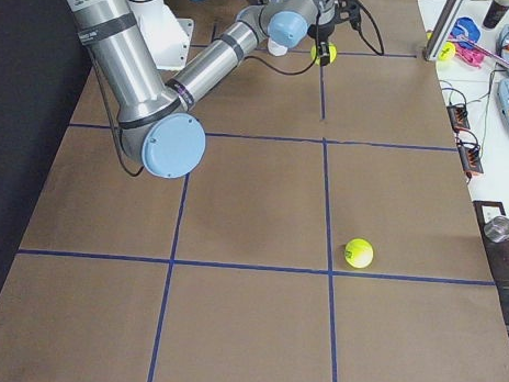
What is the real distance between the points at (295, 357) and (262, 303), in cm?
13.5
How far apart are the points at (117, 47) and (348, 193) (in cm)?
75.0
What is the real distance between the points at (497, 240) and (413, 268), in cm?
26.9
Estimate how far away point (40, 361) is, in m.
0.897
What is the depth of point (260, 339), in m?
0.919
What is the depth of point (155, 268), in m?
1.014
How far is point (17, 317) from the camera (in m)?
0.950
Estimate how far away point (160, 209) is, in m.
1.108
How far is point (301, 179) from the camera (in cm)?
116.0
